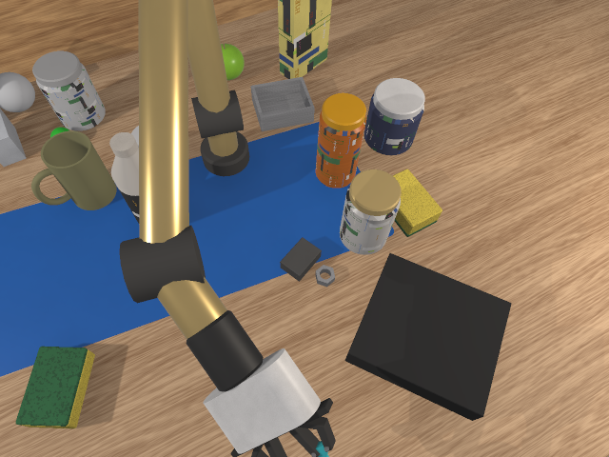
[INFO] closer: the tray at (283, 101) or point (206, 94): point (206, 94)
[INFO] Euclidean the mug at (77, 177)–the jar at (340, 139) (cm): 37.3
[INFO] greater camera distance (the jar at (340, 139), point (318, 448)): jar at (340, 139)
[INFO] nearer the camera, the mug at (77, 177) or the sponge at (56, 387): sponge
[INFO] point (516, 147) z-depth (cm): 79.1
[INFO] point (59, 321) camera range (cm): 61.5
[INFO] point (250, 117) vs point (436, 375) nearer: point (436, 375)
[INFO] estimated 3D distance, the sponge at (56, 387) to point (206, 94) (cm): 41.7
